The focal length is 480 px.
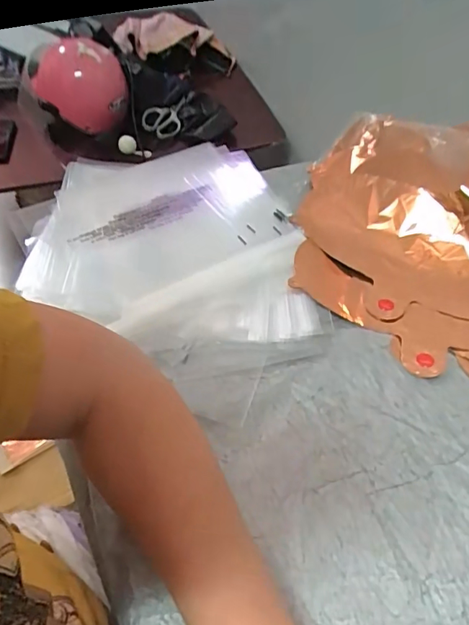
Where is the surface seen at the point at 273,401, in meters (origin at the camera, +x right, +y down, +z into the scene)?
(0.033, 0.075, 0.401)

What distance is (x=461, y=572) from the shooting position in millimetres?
326

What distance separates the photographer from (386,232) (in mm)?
533

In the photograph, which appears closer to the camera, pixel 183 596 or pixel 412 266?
pixel 183 596

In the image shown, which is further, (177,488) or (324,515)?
(324,515)

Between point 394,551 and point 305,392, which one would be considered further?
point 305,392

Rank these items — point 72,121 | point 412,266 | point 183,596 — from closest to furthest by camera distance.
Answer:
point 183,596, point 412,266, point 72,121

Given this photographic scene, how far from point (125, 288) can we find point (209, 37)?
1.39 m

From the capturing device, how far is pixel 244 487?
0.35 metres

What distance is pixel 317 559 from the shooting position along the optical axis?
0.33 metres

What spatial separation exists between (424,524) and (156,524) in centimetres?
20.0

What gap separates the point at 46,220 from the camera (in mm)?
530

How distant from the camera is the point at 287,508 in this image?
1.135 feet

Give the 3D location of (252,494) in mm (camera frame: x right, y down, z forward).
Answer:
(13, 133, 350)

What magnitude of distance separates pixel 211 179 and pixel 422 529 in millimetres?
419

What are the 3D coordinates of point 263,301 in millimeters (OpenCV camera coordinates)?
(28, -10, 460)

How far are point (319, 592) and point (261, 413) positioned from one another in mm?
132

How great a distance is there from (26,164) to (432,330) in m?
1.33

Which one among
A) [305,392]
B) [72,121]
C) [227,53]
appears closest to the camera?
[305,392]

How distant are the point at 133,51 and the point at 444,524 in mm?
1475

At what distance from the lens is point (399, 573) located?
0.32 meters

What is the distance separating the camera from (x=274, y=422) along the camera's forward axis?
15.37 inches

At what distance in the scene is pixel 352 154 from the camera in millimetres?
638
